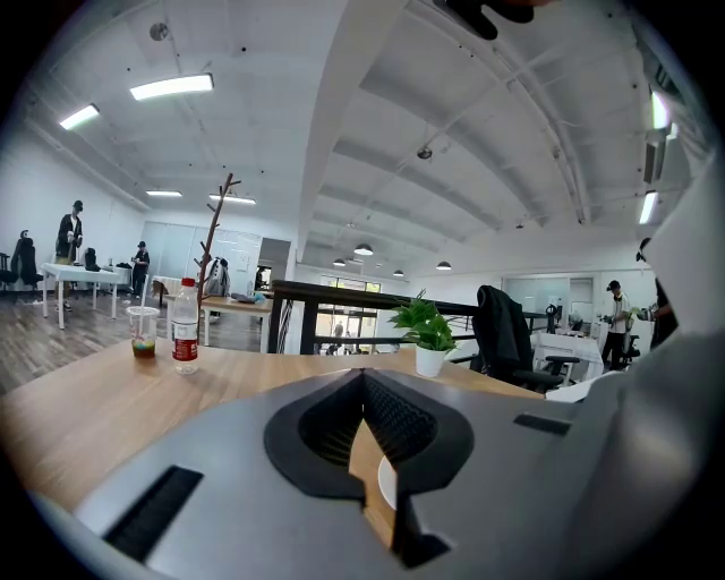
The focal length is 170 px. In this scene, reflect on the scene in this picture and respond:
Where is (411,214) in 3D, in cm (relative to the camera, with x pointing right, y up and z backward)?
(162.5, 238.3, -520.0)

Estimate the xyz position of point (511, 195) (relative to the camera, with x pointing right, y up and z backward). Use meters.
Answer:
(3.715, 2.300, -3.136)

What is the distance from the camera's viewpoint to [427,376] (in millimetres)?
525

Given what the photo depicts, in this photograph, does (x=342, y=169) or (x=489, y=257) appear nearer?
(x=342, y=169)

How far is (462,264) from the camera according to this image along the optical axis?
20.143 ft

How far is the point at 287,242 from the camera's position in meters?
5.20

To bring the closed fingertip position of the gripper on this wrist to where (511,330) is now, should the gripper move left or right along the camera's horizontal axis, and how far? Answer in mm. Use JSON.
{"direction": "right", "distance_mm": 988}

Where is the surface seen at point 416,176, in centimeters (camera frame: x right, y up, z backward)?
(125.1, 256.6, -342.6)

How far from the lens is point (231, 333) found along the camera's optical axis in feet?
9.17

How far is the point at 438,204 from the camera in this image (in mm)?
4370

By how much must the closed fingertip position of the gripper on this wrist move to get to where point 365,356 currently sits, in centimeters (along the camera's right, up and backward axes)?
(0.7, -23.4, -57.8)

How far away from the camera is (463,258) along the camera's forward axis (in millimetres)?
6128

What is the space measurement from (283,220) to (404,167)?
3.88m

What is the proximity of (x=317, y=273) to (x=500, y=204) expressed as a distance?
6.45m

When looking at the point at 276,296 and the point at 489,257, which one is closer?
the point at 276,296

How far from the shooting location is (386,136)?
8.103ft

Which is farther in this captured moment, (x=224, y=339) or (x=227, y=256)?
(x=227, y=256)

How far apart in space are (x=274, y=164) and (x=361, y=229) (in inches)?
137.66

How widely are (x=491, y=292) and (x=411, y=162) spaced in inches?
133.02

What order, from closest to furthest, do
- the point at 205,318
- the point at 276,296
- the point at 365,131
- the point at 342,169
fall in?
the point at 276,296, the point at 205,318, the point at 365,131, the point at 342,169

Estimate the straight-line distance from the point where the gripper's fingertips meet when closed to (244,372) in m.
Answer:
0.46

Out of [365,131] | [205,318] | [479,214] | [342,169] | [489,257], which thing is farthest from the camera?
[489,257]

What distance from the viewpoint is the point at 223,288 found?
1.69 metres

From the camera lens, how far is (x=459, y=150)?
2.40 meters

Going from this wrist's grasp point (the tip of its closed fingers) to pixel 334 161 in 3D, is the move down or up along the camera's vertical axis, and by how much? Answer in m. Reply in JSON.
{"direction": "up", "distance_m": 2.826}

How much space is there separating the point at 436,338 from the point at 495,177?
392.4cm

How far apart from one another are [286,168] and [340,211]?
7.221 feet
